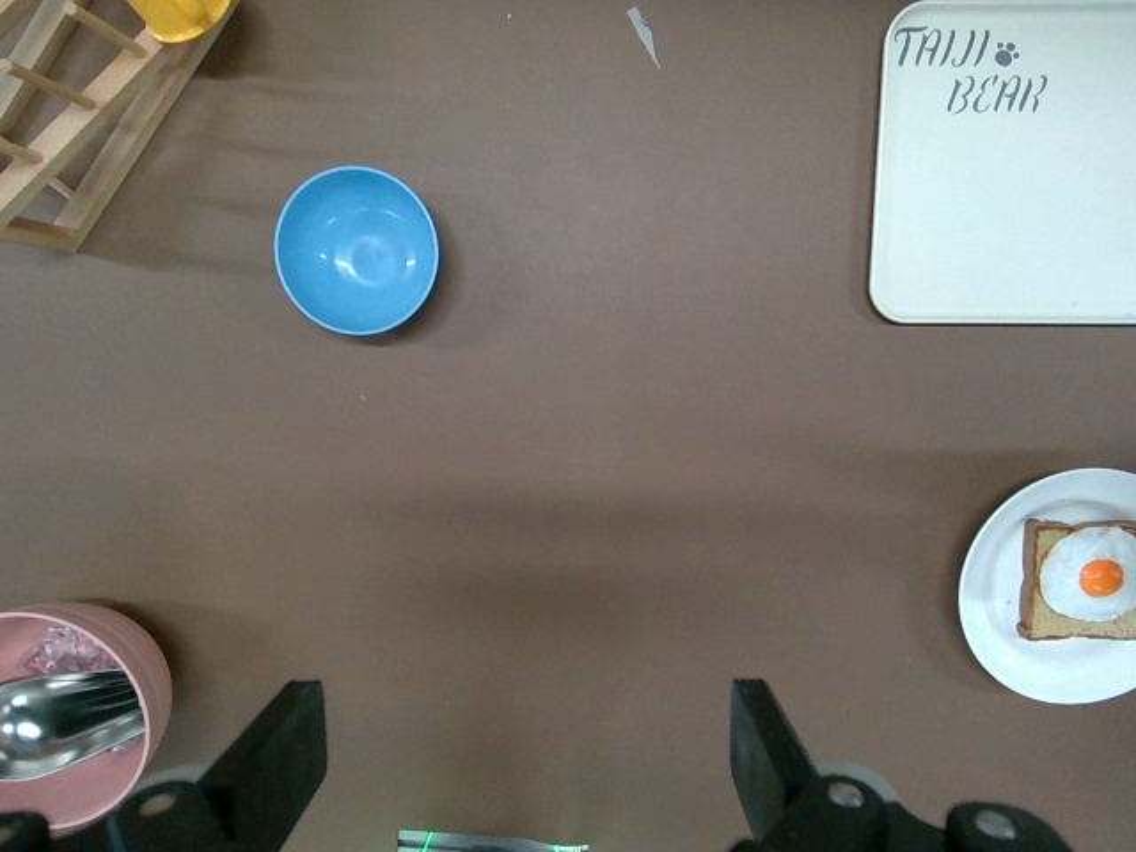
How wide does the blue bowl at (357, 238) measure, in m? Roughly 0.131 metres
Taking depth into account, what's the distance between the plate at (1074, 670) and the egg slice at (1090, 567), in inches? Roughly 4.1 inches
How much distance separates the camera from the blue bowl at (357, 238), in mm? Roughly 593 millimetres
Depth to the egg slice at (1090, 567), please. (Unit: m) Roughly 0.614 metres
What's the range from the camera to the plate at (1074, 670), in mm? Roughly 637 millimetres
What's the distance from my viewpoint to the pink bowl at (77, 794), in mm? Roughly 619 millimetres
